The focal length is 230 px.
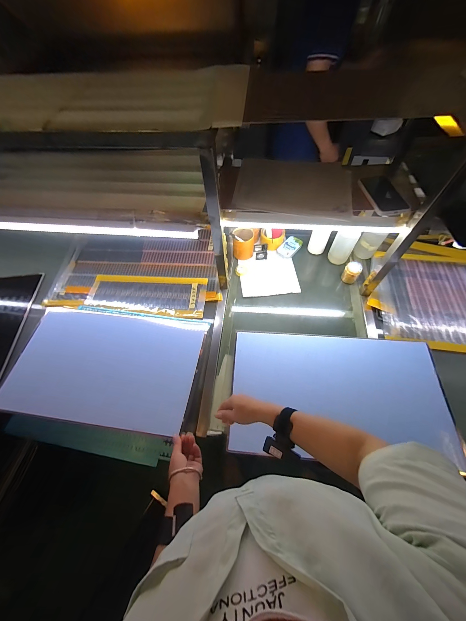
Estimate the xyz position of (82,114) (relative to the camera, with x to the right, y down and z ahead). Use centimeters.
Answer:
(-30.1, -39.4, 46.2)

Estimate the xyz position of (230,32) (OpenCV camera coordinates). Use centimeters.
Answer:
(-1.8, -166.6, 137.8)

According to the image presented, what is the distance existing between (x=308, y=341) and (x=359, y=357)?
0.544ft

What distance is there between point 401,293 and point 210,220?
0.70m

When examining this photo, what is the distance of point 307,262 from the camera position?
0.96m

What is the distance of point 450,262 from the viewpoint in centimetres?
85.1

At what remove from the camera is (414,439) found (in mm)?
638

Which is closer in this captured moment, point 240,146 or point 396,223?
point 396,223

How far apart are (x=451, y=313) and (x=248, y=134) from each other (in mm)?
1275

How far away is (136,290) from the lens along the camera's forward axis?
847mm

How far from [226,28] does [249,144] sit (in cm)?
76.2

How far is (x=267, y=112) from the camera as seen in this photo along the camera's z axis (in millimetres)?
1310

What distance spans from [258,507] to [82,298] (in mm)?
855

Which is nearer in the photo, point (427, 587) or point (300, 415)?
point (427, 587)

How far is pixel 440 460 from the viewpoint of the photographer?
10.99 inches

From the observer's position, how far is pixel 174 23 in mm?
1335

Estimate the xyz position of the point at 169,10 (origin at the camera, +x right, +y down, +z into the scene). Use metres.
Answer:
(-0.357, -1.683, 1.288)

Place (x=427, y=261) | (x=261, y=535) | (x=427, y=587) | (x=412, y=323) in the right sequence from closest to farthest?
(x=427, y=587)
(x=261, y=535)
(x=412, y=323)
(x=427, y=261)

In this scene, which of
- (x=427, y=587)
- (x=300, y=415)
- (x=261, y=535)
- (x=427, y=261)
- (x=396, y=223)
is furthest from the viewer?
(x=427, y=261)

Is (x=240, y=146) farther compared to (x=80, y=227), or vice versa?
(x=240, y=146)

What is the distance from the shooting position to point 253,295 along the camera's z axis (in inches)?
32.57

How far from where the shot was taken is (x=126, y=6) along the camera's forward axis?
4.127 ft

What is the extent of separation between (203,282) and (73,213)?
16.81 inches
